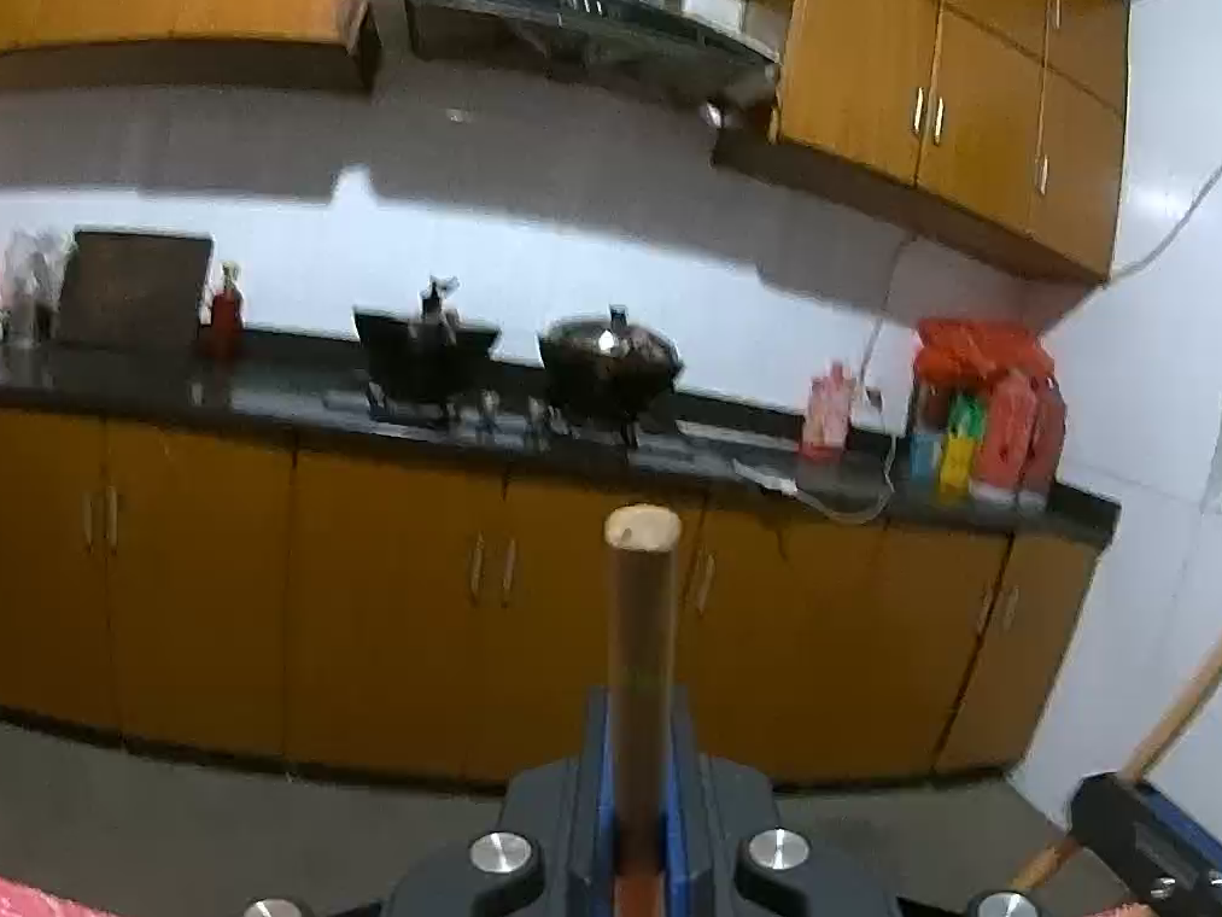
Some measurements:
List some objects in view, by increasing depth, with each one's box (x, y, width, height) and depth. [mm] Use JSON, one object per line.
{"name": "wooden cabinet", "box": [101, 422, 191, 335], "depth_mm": 1158}
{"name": "wooden cabinet", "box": [286, 452, 218, 325], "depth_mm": 1274}
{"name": "wooden cabinet", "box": [918, 7, 125, 223], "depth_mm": 1527}
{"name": "wooden cabinet", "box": [1030, 70, 94, 209], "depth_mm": 1603}
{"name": "wooden cabinet", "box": [937, 535, 160, 236], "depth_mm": 1693}
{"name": "red plastic bag", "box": [914, 317, 140, 75], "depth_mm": 1897}

